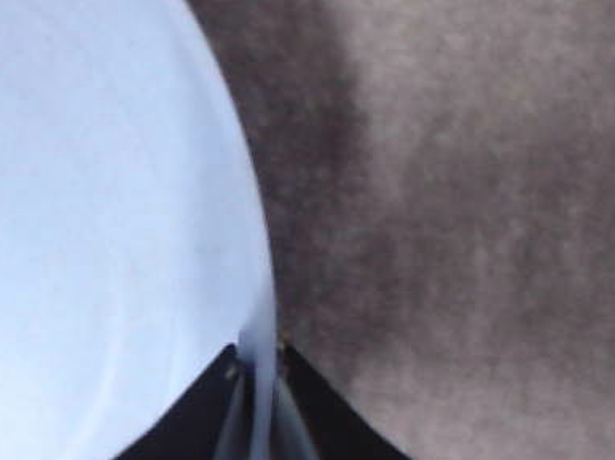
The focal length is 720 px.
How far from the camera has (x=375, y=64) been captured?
0.13 metres

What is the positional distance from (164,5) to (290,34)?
0.03 metres

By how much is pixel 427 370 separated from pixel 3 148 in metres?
0.10

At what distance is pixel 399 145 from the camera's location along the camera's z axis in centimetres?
13.3

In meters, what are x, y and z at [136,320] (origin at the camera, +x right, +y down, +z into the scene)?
(-0.036, 0.019, 0.147)

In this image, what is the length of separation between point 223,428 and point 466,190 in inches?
2.44

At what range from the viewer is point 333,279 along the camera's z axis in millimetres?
139

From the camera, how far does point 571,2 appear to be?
123 millimetres

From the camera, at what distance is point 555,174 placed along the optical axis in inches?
4.99

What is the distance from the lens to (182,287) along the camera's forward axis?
0.469ft

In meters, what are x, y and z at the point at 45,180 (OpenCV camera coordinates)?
(-0.055, -0.010, 0.148)

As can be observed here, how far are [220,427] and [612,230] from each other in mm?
74

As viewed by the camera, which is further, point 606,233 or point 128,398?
point 128,398

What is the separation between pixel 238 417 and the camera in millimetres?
109

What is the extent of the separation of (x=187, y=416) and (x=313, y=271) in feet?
0.15

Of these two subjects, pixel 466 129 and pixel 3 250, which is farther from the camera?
pixel 3 250

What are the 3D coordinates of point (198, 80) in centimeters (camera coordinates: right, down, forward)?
(-2.1, -2.9, 13.6)

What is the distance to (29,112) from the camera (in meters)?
0.15

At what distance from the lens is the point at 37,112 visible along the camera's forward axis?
147 millimetres

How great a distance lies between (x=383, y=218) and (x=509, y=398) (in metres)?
0.04
